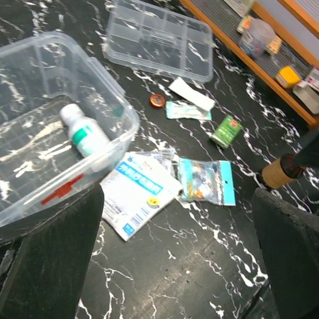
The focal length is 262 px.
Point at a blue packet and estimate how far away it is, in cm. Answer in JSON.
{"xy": [207, 181], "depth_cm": 42.8}
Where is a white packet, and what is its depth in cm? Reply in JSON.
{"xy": [137, 189], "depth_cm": 37.3}
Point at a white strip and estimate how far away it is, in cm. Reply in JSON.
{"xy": [191, 92], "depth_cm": 48.6}
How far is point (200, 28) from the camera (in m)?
0.547
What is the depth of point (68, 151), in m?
0.386
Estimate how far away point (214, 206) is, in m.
0.430
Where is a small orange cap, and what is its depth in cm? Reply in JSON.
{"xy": [157, 100], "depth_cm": 46.3}
